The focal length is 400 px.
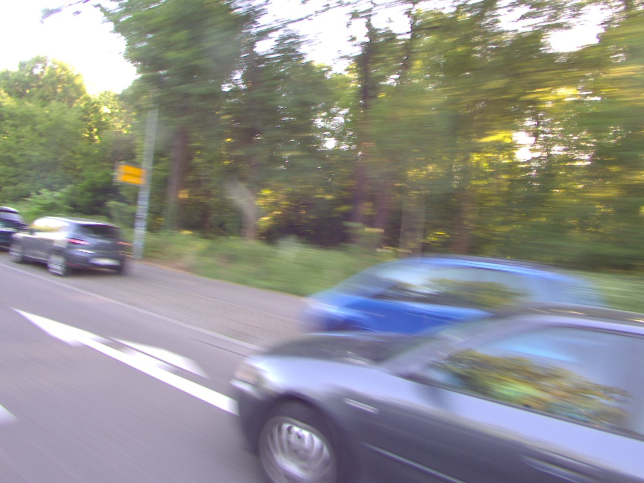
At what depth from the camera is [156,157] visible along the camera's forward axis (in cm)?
2098

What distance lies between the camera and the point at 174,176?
18.6 m

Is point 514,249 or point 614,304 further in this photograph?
point 514,249

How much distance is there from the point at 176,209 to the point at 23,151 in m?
17.6

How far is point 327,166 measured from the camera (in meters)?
15.9

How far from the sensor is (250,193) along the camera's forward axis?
1500cm

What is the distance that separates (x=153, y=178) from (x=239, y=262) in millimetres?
7790

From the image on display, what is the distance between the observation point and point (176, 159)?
18.6m

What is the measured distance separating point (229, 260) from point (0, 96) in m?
30.3

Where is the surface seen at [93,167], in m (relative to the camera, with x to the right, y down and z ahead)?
(-16.20, -5.04, 28.91)

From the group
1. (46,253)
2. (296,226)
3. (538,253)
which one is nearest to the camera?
(46,253)

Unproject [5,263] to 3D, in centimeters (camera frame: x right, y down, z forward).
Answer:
(-908, 61, 1170)

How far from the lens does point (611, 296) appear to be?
7.24 metres

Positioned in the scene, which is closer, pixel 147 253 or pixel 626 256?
pixel 626 256

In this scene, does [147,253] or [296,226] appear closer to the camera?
[147,253]

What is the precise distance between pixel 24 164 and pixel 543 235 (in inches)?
1190

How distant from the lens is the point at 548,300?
169 inches

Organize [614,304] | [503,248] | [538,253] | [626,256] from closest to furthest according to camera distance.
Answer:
1. [614,304]
2. [626,256]
3. [538,253]
4. [503,248]

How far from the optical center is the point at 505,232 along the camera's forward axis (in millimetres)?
12907

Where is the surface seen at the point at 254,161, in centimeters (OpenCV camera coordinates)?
(-251, -287, 1493)

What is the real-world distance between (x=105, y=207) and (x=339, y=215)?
12458mm

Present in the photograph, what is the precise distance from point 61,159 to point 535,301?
31.4 meters

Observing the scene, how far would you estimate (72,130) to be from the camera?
28065 millimetres
